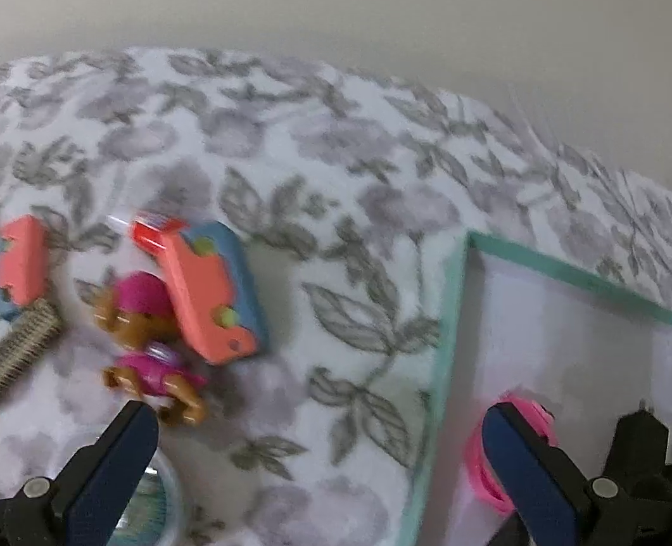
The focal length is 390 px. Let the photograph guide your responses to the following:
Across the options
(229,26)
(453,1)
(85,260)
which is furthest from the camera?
(229,26)

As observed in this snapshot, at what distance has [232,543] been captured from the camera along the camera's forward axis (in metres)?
0.15

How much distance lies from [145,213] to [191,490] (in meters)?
0.16

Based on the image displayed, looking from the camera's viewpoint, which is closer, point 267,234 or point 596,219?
point 267,234

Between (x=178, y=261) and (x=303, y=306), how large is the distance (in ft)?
0.24

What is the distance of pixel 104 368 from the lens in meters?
0.18

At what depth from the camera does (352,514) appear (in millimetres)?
167

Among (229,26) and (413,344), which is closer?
(413,344)

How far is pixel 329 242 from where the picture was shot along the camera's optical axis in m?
0.24

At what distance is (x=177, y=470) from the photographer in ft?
0.54

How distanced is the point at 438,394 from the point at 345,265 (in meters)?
0.09

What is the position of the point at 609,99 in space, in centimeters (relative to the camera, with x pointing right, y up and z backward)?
(28.8, 18.5, -30.5)

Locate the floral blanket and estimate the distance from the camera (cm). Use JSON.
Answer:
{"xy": [319, 302], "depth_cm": 21.9}

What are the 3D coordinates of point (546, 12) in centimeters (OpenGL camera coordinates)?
(19.4, 23.9, -25.8)

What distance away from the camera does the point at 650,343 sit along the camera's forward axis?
0.24 m

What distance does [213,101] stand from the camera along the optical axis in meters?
0.29

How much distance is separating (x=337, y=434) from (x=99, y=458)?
134mm

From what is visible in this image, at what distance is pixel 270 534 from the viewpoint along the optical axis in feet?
0.51
